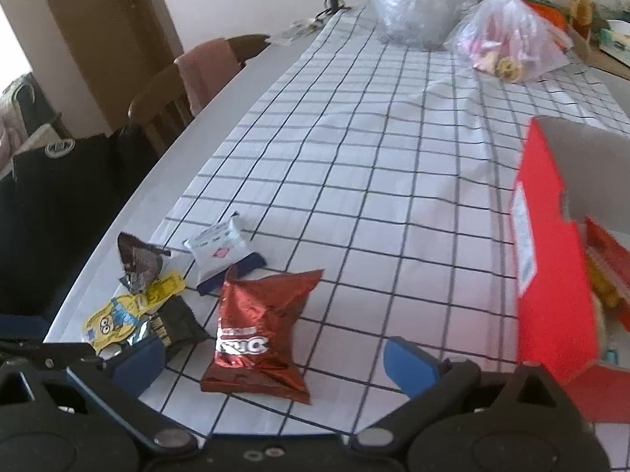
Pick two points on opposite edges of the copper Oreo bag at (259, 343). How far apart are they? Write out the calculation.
Real size ~ 8.2 cm
Opposite edges: (255, 393), (266, 277)
Size in the image = sqrt((266 - 255)**2 + (393 - 277)**2) = 117 px
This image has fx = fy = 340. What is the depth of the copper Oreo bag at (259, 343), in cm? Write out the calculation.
Distance from the camera = focal length * real size / size in the image = 340 * 8.2 / 117 = 23.8 cm
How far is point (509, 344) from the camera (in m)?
0.21
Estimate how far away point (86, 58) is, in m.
1.65
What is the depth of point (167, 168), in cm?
46.0
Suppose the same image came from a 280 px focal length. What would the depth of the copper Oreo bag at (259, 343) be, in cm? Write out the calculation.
Distance from the camera = focal length * real size / size in the image = 280 * 8.2 / 117 = 19.6 cm
